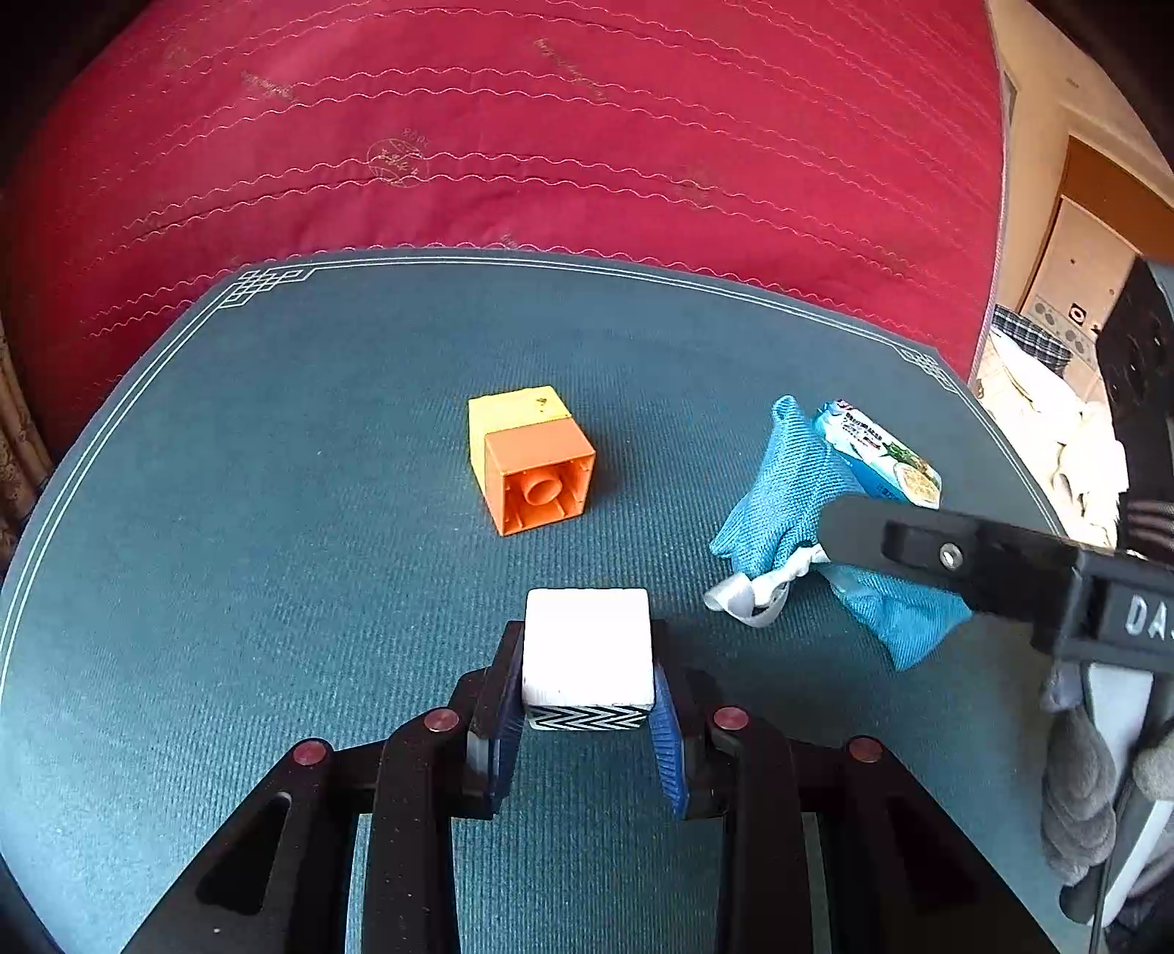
Scanning sideways across the image, starting from which edge, left or right, would the blue cloth at (805,472) turn up later? Answer in JSON.
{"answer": "left"}

If the image is revealed gradually from the bottom up, which of the white block at (588,641) or the orange block at (536,465) appears last? Answer in JSON.
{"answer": "the orange block"}

